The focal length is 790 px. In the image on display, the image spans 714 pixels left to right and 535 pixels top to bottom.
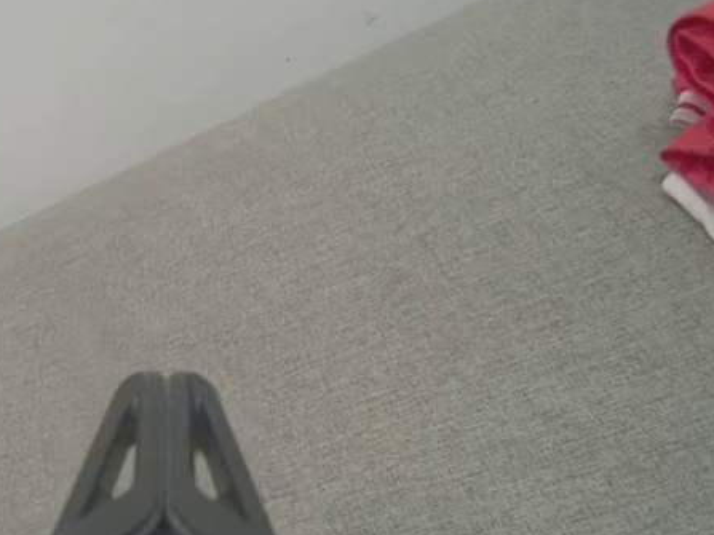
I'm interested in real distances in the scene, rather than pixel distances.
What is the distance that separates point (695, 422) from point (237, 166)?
225mm

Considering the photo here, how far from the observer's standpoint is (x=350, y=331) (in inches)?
10.20

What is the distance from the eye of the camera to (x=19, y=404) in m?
0.281

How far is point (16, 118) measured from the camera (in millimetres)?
555

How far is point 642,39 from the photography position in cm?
34.3

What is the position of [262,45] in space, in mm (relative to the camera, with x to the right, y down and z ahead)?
(-69, -163, 585)

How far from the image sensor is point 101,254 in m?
0.347

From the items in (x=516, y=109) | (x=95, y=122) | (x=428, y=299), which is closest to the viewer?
(x=428, y=299)

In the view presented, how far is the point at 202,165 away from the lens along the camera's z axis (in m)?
0.388

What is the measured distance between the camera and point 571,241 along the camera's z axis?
262mm

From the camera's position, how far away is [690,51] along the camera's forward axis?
25.3cm

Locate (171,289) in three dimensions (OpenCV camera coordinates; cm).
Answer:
(-7.2, 0.9, 30.6)

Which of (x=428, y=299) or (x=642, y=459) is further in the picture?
(x=428, y=299)

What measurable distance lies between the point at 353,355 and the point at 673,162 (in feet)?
0.356

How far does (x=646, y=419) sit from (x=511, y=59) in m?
0.199

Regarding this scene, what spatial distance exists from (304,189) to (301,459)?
136 mm

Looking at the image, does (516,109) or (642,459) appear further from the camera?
(516,109)

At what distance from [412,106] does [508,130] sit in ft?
0.179

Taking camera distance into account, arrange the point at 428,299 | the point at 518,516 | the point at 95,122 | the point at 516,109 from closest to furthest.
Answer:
the point at 518,516, the point at 428,299, the point at 516,109, the point at 95,122

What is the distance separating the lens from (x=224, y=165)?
14.90 inches

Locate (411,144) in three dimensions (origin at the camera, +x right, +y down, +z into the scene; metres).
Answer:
(0.020, -0.049, 0.332)

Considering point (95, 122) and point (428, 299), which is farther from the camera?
point (95, 122)

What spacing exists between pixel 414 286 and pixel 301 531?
0.294 ft
